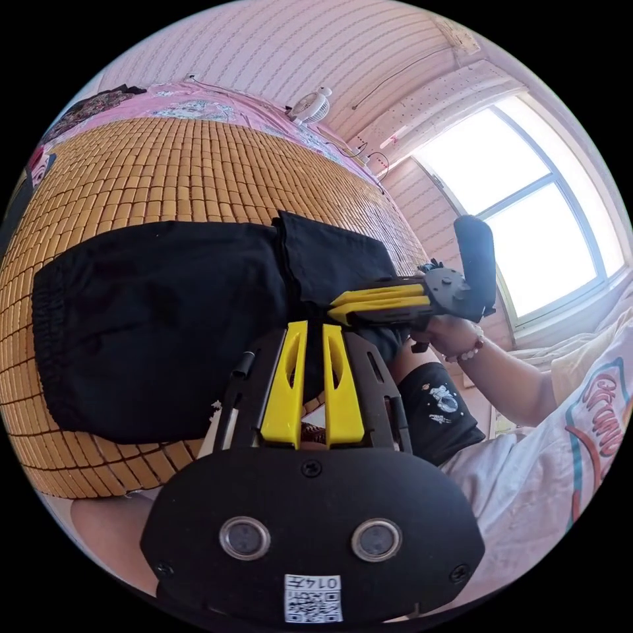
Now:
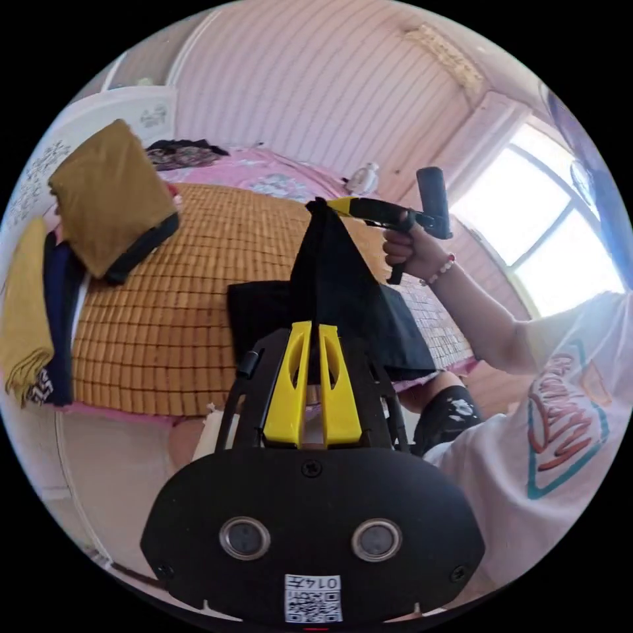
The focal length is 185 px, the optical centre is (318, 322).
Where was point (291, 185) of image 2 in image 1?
[211, 108]
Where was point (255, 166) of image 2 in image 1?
[173, 96]
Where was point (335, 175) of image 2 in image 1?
[277, 104]
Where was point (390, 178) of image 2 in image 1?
[345, 111]
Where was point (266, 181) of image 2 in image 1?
[178, 106]
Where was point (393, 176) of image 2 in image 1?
[349, 110]
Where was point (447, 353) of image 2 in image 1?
hidden
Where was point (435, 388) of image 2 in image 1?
[404, 365]
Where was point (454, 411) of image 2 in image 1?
[436, 407]
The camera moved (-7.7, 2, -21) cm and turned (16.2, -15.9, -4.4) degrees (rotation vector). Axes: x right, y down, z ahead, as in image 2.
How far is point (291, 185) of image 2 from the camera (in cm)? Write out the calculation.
Same point in image 1: (211, 108)
Lens distortion: too large to triangulate
Estimated depth ≈ 88.4 cm
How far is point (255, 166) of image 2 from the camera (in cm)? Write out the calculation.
Same point in image 1: (173, 96)
Lens distortion: too large to triangulate
Estimated depth ≈ 89.0 cm
